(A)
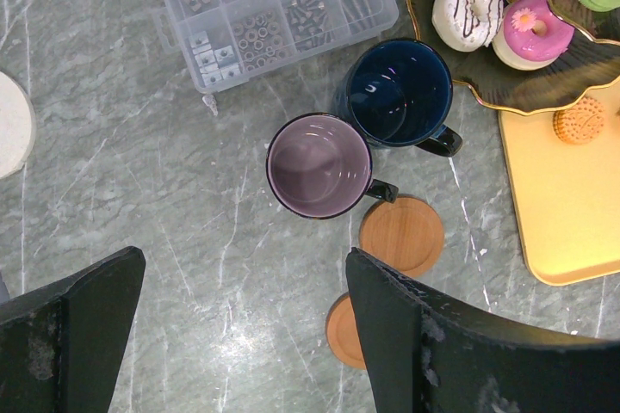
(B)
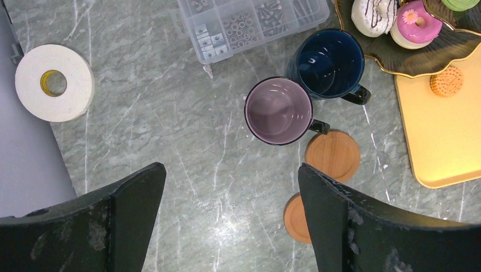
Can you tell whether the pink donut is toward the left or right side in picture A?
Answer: Right
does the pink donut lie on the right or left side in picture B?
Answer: Right
